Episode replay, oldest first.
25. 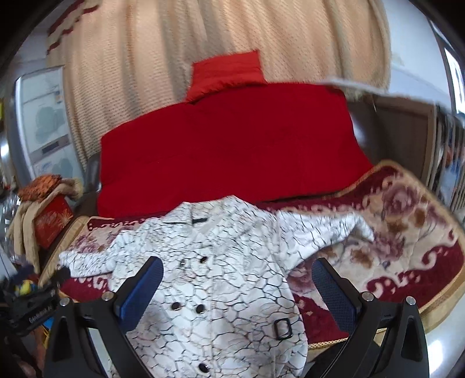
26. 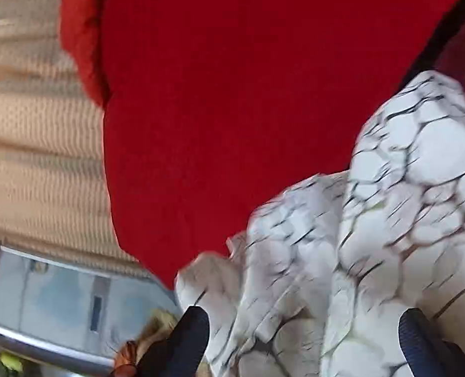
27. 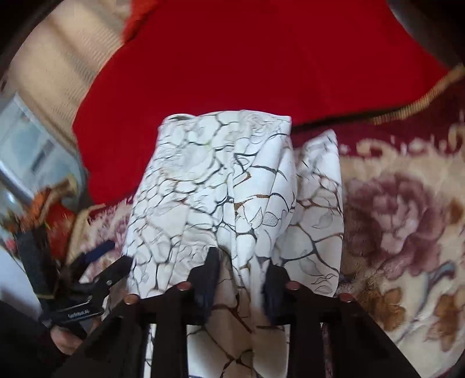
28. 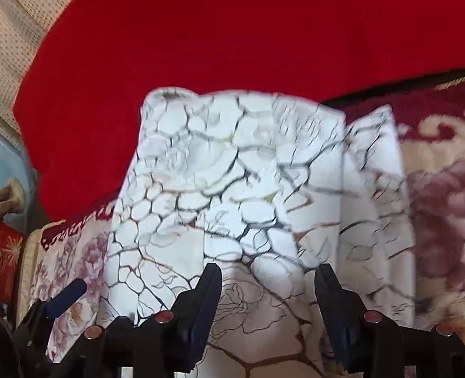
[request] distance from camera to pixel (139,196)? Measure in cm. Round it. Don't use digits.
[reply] twenty centimetres
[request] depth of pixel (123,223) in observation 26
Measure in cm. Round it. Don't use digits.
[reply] eighty-eight centimetres
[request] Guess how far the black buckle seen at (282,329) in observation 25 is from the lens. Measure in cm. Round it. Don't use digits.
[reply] twenty-four centimetres
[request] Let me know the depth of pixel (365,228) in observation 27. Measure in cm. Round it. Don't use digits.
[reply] thirteen centimetres
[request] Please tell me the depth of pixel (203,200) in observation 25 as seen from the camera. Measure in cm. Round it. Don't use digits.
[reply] sixty-seven centimetres
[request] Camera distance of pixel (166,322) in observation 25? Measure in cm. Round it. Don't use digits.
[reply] twenty-eight centimetres
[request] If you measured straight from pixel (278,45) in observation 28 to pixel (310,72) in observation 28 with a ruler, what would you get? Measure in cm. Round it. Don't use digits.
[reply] five centimetres
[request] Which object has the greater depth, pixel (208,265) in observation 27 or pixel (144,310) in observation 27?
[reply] pixel (208,265) in observation 27
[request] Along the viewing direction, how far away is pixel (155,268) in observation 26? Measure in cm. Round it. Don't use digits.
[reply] ninety-one centimetres
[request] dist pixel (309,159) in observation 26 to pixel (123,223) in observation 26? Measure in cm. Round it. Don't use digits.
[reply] seventy-one centimetres
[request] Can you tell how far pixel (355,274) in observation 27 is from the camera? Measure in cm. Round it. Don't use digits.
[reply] eleven centimetres
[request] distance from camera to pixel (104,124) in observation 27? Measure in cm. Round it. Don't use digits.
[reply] forty-six centimetres
